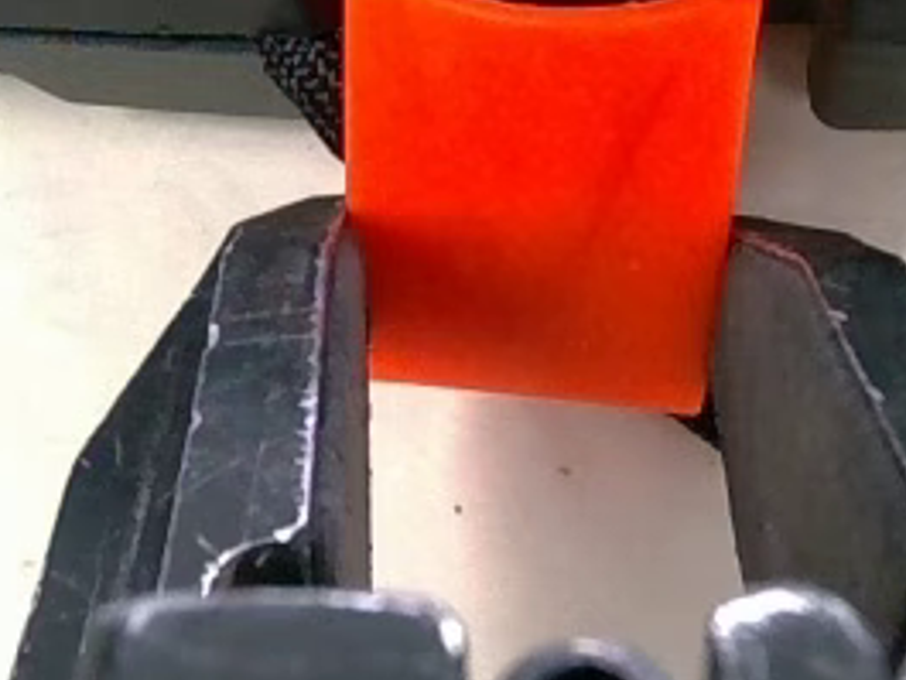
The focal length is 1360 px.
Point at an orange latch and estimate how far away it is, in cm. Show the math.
Location: (545, 175)
Edge pixels: (343, 110), (744, 157)
Size in pixels = sqrt((744 - 343)^2 + (157 - 110)^2) = 404 px
True size: about 2.9 cm
Depth = focal length * true size / size in pixels = 1360 * 2.9 / 404 = 9.8 cm
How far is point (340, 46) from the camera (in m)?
0.102
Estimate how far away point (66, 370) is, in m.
0.130
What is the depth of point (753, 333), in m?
0.094
